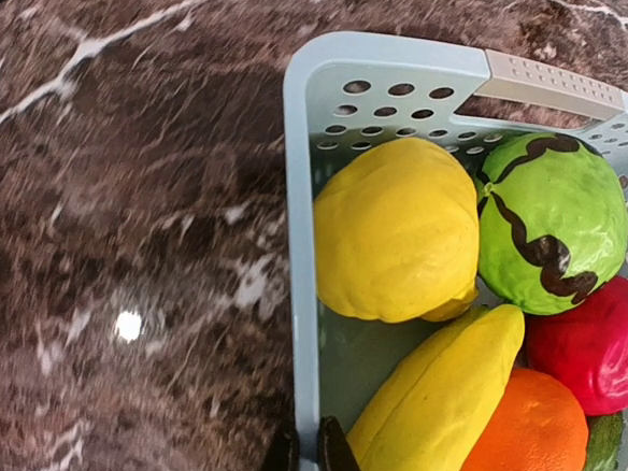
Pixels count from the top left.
Prompt: Compute the norm of the vector from pixel (169, 418) to pixel (531, 420). In mm, please. Number only.
Response: 162

Prompt: 70 millimeters — is pixel (169, 418) closer than that to the camera? Yes or no?
Response: no

Prompt: does pixel (0, 311) sit further than 300 millimeters away from the lens
Yes or no?
Response: no

Prompt: pixel (163, 16) vs pixel (445, 256), which is further away
Response: pixel (163, 16)

Prompt: From the camera, how far is pixel (410, 446) in mm? Number only.
Response: 105

Prompt: Would you say pixel (531, 420) sits under 70 millimeters away from the camera? Yes or no?
Response: no

Prompt: What distance separates pixel (617, 204) from the camera in mm? Number only.
Response: 119

